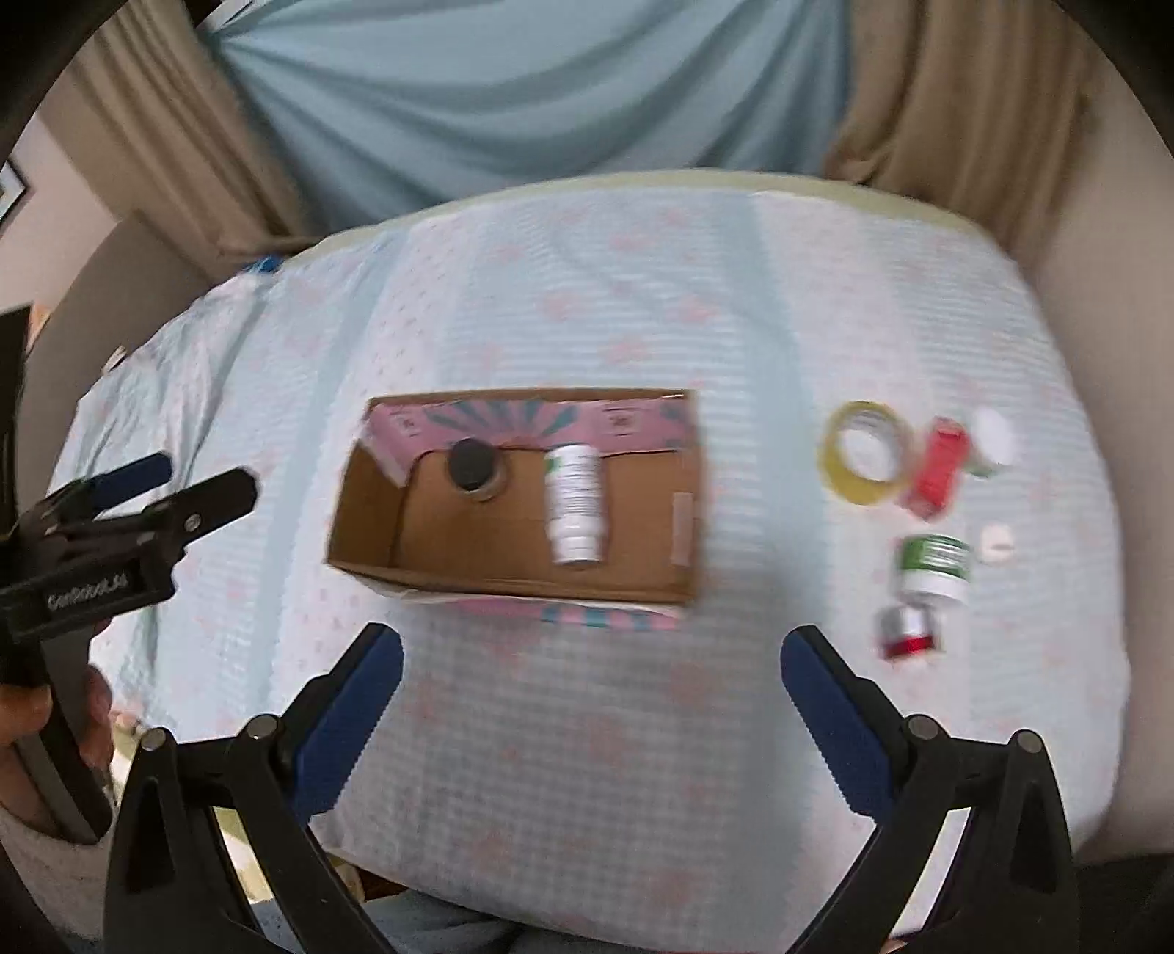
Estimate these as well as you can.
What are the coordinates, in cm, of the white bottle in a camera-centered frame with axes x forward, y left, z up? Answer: 39.3, 0.9, -1.0
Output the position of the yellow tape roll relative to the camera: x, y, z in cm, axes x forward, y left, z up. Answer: 39.5, -28.5, 4.3
